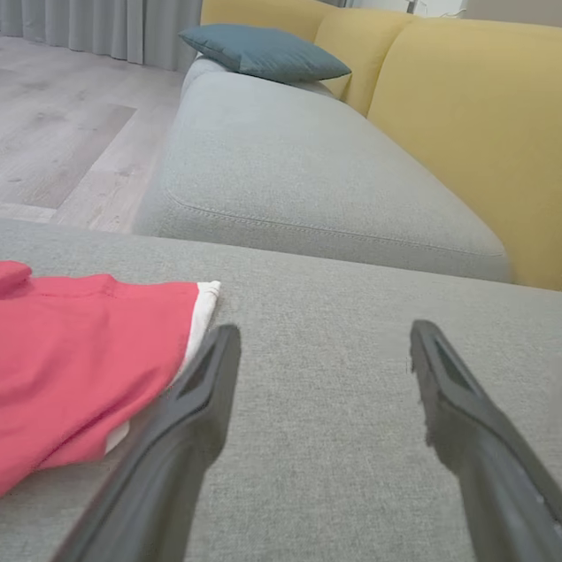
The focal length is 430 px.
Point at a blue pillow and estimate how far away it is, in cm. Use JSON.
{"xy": [265, 52], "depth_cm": 146.6}
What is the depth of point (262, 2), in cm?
240.1
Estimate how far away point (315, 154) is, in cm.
72.1
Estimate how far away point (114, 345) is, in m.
0.21
